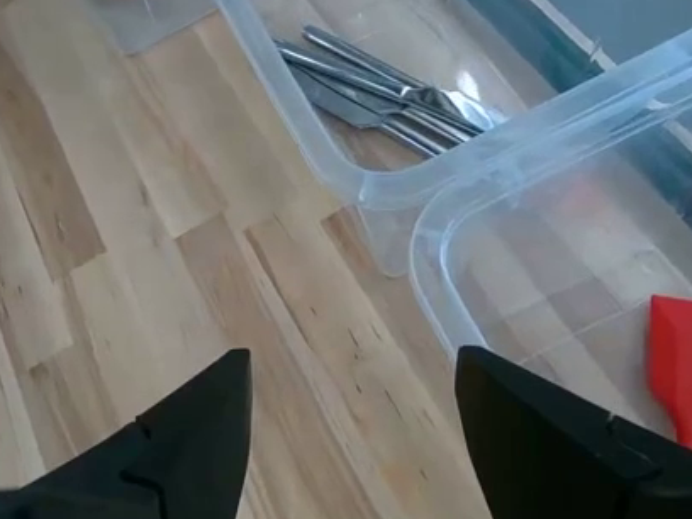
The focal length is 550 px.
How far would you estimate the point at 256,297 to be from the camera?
0.350 m

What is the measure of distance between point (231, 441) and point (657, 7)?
311mm

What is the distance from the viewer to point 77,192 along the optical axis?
0.393 meters

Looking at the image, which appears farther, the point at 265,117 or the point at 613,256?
the point at 265,117

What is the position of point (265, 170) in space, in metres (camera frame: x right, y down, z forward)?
(-0.057, -0.062, 0.385)

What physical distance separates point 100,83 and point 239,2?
0.233 metres

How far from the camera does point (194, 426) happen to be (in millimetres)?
71

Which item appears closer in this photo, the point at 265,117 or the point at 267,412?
the point at 267,412

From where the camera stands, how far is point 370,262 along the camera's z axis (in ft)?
1.154

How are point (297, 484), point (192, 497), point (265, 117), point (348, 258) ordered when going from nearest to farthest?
point (192, 497) → point (297, 484) → point (348, 258) → point (265, 117)

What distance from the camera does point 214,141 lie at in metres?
0.399

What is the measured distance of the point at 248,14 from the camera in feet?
0.816

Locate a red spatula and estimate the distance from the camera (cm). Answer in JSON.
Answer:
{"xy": [689, 367], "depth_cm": 29.9}

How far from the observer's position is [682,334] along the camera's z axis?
30.6 centimetres

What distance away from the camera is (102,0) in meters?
0.467

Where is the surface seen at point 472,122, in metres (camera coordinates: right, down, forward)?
(0.084, -0.092, 0.381)

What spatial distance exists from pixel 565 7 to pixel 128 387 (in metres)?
0.383

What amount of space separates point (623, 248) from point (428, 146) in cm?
13.5
